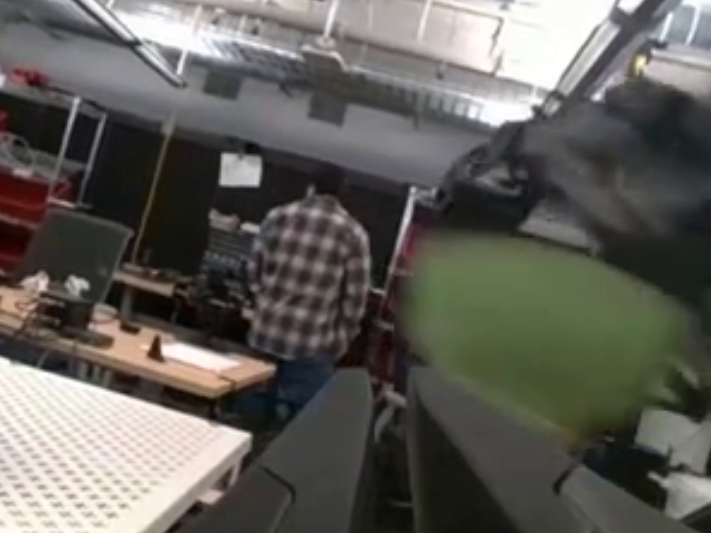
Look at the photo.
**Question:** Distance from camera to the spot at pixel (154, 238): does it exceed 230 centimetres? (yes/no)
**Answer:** yes

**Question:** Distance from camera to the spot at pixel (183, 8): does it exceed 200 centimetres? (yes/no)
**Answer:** yes

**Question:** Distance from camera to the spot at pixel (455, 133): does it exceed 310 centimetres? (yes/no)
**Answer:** yes

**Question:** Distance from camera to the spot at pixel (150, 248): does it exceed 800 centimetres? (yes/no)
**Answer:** no

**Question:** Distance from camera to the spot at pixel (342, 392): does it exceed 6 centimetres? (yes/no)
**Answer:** yes

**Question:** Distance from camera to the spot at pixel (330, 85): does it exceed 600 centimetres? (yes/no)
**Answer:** no

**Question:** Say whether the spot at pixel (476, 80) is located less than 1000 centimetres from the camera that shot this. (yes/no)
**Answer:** yes

